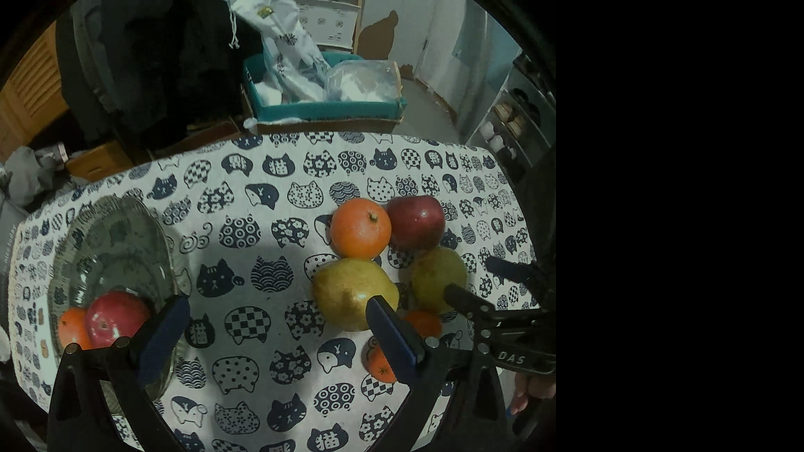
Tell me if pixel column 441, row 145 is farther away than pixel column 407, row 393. Yes.
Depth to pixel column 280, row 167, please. 24.9 cm.
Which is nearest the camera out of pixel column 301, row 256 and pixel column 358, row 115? Pixel column 301, row 256.
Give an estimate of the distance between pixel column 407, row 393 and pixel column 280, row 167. 30.0 cm.
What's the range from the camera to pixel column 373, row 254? 18.4 cm.
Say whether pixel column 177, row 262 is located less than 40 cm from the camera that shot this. Yes.
